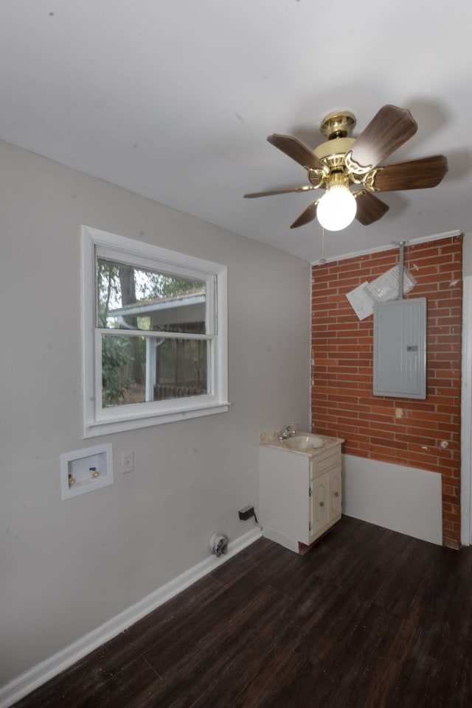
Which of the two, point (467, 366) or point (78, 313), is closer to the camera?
point (78, 313)

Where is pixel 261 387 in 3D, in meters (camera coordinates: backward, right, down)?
(-2.85, 0.22, 0.29)

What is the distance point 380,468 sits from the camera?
2965mm

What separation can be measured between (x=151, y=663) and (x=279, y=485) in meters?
1.39

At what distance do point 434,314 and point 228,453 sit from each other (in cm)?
204

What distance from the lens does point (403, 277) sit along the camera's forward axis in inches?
112

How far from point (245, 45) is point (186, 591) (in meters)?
2.82

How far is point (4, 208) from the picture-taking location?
149cm

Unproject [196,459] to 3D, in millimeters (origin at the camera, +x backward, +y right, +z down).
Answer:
(-2318, -281, 751)

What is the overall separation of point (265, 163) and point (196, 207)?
666 mm

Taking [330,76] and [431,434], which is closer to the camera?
[330,76]

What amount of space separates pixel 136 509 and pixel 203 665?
0.84 meters

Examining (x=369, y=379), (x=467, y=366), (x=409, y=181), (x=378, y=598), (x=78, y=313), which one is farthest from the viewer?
(x=369, y=379)

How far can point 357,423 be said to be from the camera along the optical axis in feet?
10.3

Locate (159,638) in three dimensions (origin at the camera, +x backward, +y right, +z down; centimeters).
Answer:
(-182, -43, 159)

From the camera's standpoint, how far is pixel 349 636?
6.06ft

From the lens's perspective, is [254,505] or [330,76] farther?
[254,505]

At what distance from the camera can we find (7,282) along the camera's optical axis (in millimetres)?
1491

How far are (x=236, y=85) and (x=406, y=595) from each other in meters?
2.95

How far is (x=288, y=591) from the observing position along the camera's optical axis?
2184 mm

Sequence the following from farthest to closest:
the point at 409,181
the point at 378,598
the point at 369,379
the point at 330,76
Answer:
the point at 369,379, the point at 378,598, the point at 409,181, the point at 330,76

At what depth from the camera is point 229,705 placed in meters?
1.49

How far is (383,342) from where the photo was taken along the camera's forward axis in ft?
9.55
